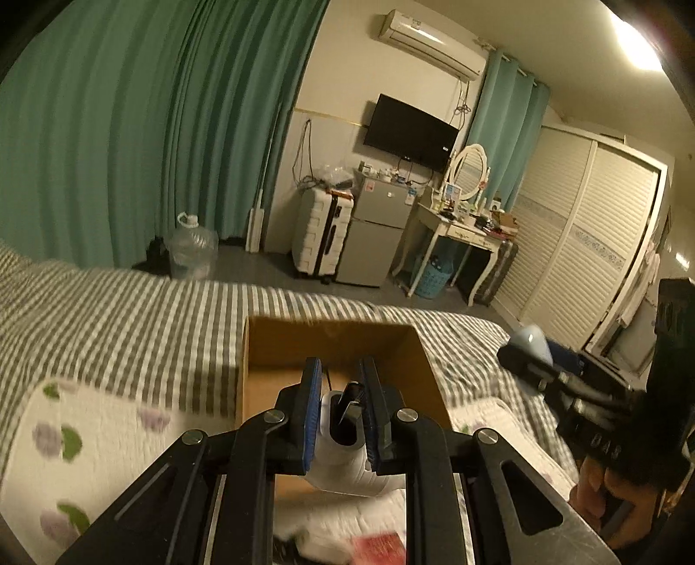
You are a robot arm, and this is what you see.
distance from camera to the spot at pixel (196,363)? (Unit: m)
0.32
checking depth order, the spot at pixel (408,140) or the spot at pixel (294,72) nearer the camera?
spot at pixel (294,72)
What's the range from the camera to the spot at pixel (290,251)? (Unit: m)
2.19
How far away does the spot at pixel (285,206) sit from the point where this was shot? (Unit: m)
1.97
